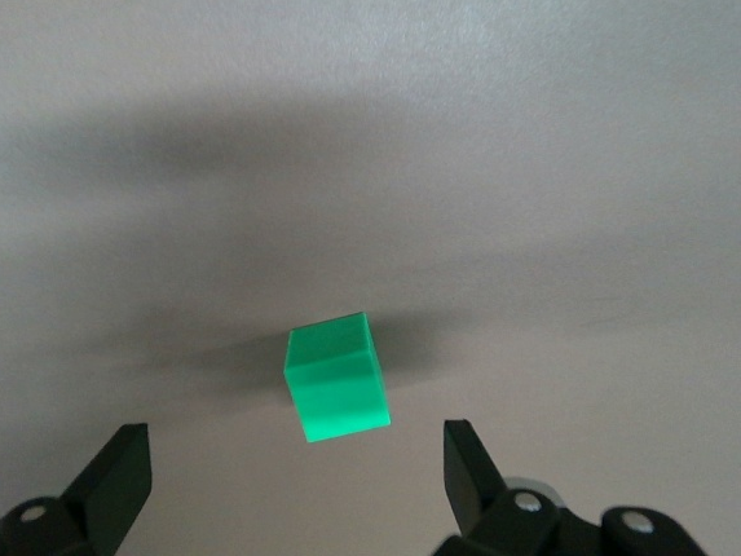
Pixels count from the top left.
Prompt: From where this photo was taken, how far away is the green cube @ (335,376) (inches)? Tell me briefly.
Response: 7.5 inches or so.

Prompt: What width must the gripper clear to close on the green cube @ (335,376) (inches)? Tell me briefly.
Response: About 1.4 inches across.

